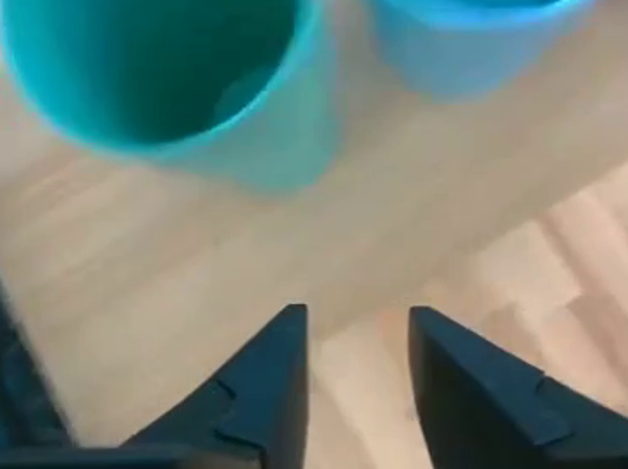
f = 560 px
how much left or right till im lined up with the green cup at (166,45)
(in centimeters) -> 6.4 centimeters to the left, approximately.
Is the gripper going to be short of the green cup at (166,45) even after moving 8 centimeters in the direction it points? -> Yes.
